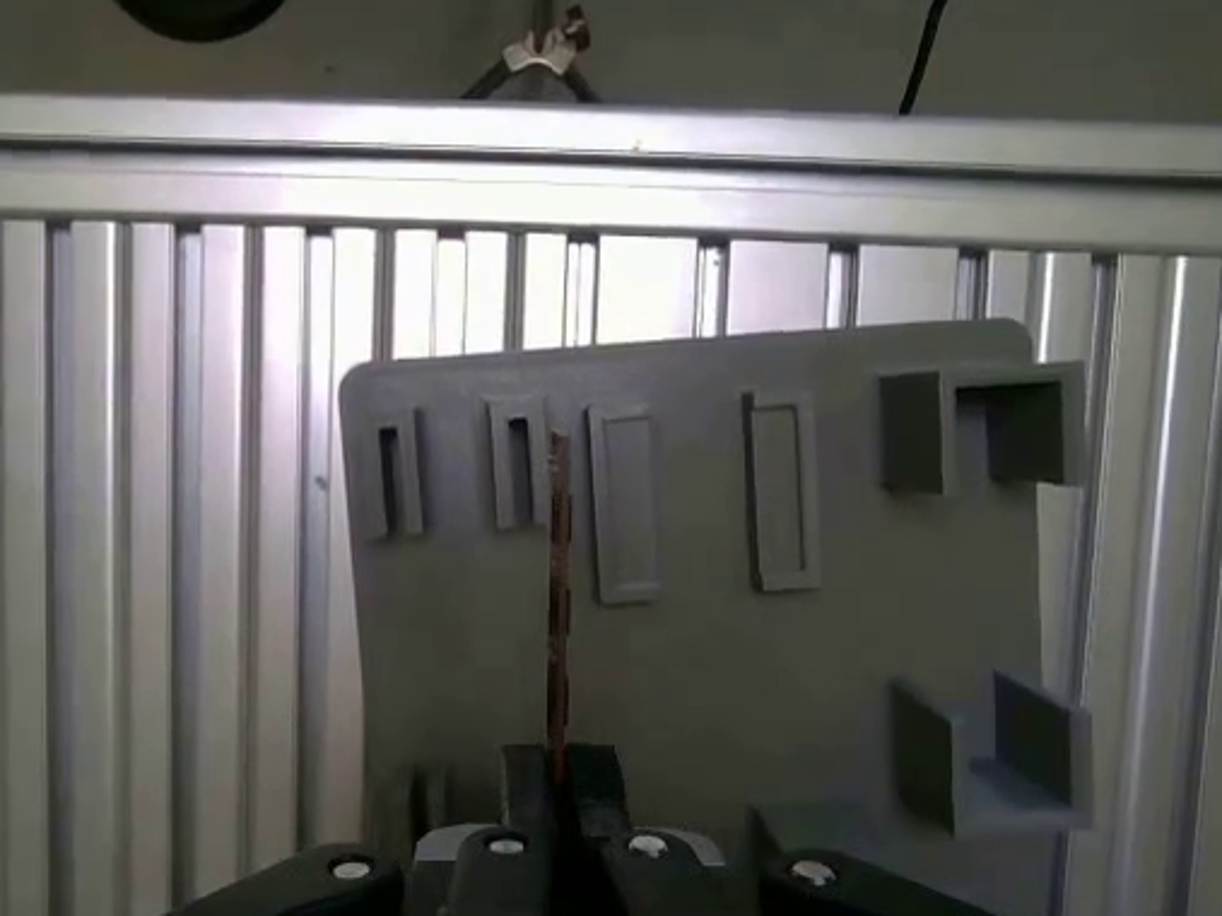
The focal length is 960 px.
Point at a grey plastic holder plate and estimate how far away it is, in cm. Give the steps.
Pixel: (760, 584)
Endpoints: (360, 618), (1034, 573)
Size in the image = sqrt((1034 - 360)^2 + (618 - 573)^2) = 676 px
True size ≈ 20.5 cm
Distance from the camera = focal length * true size / size in the image = 960 * 20.5 / 676 = 29.1 cm
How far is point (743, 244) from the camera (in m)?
0.285
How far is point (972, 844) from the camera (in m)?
0.293
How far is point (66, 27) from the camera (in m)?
1.102
